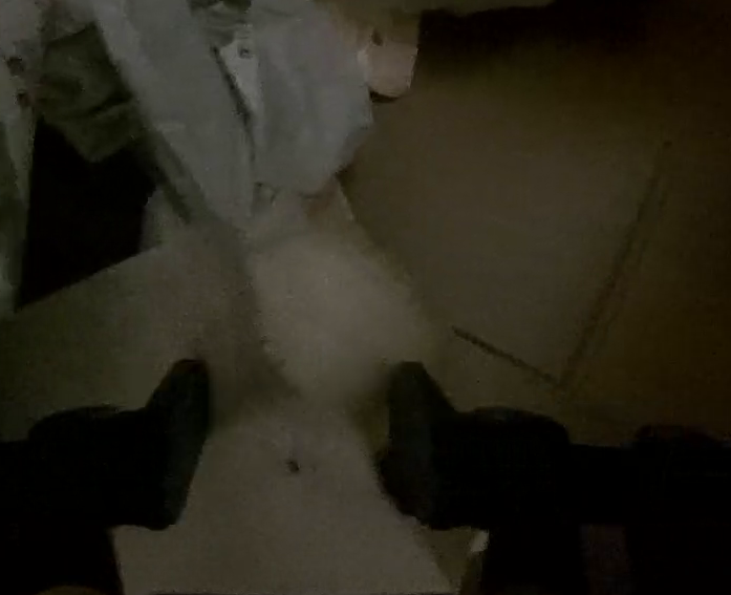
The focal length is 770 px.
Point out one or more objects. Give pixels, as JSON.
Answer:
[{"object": "crumpled grey-blue bag", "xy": [206, 72]}, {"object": "white foam scrap", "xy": [321, 324]}]

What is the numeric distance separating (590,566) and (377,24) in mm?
175

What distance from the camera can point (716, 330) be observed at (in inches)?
8.14

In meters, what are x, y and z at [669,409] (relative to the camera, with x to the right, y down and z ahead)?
(0.088, 0.034, 0.208)

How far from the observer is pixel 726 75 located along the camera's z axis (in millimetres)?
208

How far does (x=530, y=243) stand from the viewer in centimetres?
20.6

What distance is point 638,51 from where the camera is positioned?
0.680ft

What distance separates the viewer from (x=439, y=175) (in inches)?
8.12

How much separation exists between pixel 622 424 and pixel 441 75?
0.367 feet

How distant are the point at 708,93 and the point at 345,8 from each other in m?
0.112

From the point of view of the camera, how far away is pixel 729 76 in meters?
0.208

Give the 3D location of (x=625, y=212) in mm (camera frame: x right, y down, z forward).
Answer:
(74, -23, 206)

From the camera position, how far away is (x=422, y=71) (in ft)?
0.675

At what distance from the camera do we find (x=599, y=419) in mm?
206

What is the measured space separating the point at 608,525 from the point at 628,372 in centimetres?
14.2
